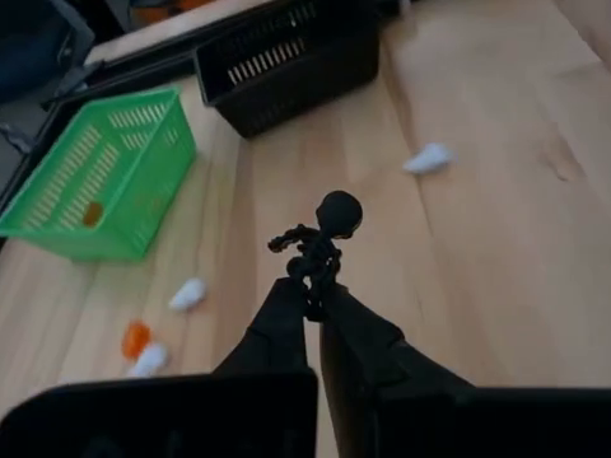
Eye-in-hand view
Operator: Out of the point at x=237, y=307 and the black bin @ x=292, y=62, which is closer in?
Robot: Should be the point at x=237, y=307.
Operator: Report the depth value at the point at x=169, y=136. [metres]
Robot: Around 0.334m.
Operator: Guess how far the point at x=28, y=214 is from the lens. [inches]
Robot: 12.6in from the camera.
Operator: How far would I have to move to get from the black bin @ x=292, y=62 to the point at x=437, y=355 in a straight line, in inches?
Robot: I'd say 9.2in.
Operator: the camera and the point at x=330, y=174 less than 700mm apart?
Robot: yes
